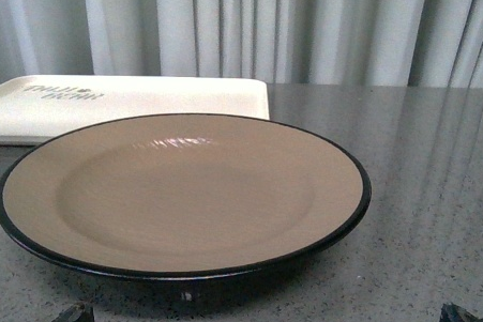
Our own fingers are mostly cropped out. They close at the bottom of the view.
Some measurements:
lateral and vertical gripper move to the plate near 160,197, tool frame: Left 54 mm; down 69 mm
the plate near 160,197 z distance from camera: 306 mm
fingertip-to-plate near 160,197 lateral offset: Left 54 mm
